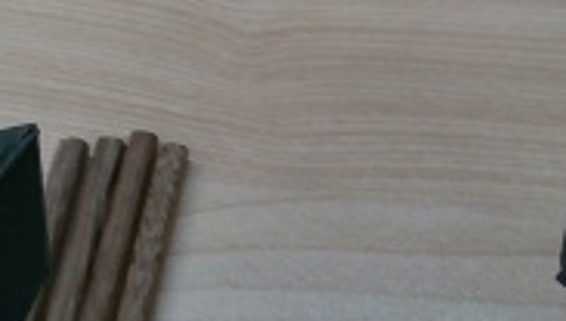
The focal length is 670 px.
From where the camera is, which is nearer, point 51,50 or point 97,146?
point 97,146

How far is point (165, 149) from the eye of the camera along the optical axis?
15.2cm

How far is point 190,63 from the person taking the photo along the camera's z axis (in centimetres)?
17.6

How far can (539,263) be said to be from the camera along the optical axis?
0.488 feet

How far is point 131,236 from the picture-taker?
0.469 ft

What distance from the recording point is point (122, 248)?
14.0cm

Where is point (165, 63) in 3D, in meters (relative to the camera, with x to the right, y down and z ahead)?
(-0.031, -0.026, 0.176)

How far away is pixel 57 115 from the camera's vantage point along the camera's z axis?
0.166m

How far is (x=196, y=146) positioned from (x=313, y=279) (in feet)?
0.142

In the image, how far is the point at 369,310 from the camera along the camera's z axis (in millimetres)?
142

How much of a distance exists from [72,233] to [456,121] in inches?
3.72

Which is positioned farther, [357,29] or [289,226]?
[357,29]

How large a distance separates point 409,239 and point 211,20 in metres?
0.081

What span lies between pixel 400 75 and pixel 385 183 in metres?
0.033

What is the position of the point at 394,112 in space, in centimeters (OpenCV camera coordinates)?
(2.7, -1.2, 16.9)

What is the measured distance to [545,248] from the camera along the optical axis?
0.151 meters

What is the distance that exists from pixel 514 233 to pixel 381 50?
0.191 feet

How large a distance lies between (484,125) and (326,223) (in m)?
0.048

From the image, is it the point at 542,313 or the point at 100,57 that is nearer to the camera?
the point at 542,313

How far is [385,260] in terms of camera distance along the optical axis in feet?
0.486

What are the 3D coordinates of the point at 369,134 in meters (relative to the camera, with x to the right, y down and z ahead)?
(0.021, -0.007, 0.165)
